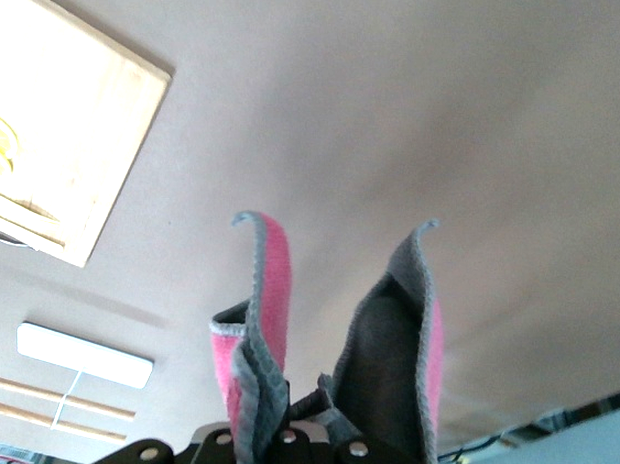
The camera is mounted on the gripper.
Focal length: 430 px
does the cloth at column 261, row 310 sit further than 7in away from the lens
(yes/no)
no

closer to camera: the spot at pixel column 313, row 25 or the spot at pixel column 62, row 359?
the spot at pixel column 313, row 25

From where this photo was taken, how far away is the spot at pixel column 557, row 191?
18.4in

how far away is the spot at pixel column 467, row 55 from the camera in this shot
15.0in

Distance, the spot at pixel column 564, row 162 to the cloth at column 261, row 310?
17.0in

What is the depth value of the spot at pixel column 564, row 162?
17.4in

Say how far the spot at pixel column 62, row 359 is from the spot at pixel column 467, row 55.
32.7in

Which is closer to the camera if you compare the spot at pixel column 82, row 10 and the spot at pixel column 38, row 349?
the spot at pixel column 82, row 10

